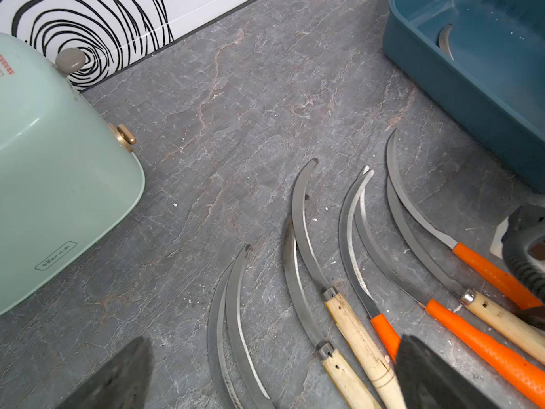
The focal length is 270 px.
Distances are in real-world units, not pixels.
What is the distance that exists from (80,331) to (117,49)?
1.276ft

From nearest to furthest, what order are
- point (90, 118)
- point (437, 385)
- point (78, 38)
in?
point (437, 385) → point (90, 118) → point (78, 38)

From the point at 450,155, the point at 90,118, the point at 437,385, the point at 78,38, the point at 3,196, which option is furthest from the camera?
the point at 78,38

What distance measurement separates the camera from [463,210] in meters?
0.33

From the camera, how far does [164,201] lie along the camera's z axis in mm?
338

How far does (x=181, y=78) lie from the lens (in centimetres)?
40.7

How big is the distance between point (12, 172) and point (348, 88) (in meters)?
0.40

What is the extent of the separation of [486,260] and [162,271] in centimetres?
37.0

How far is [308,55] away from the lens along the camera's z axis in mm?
422

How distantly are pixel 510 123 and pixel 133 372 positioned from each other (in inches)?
16.01

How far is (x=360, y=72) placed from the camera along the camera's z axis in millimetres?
410

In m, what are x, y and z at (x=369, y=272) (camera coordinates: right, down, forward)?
(0.111, 0.073, 0.308)

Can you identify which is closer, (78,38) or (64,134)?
(64,134)

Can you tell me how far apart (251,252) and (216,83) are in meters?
0.25

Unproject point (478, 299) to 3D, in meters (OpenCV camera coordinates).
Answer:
(0.216, 0.092, 0.281)

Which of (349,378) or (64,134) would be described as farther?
(349,378)

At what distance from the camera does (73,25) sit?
0.37m

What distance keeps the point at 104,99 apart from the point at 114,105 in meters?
0.02

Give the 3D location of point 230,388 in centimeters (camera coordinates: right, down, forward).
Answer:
(-4.2, 17.0, 27.0)

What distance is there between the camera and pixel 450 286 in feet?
0.99

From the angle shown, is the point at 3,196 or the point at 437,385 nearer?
the point at 437,385

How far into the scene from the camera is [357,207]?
1.096 feet

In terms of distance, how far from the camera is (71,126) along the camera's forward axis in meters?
0.21
